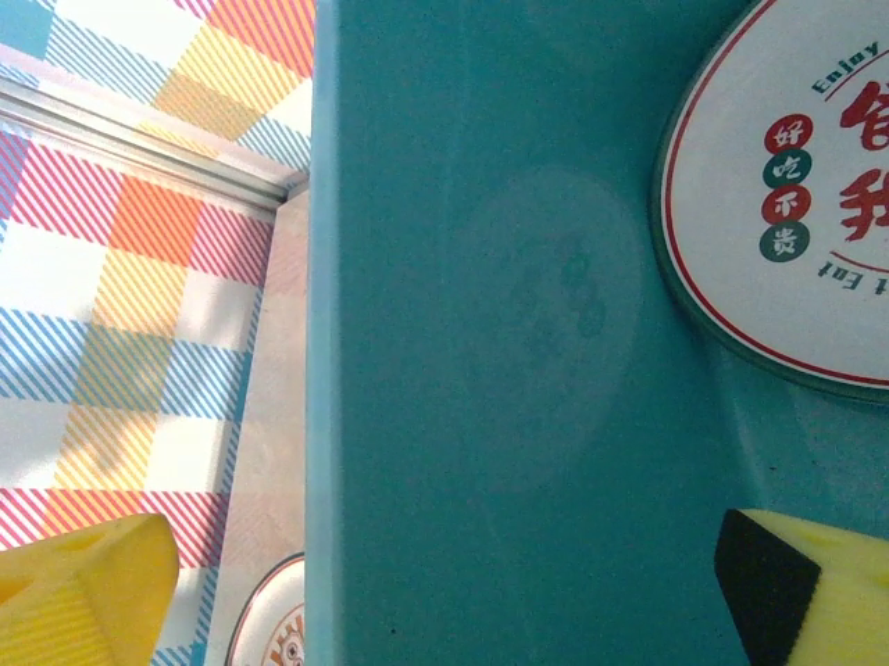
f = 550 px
In the direction the fingers point, how far is the teal plastic bin seen at <535, 444> ahead of the jaws?
=> Around 5.1 cm to go.
What is the current distance between the fingertips and the white plate seen at <773, 183>?
=> About 19.0 cm.
Figure out whether the teal plastic bin seen at <535, 444> lies left or right of the hand.
=> Easy: right.
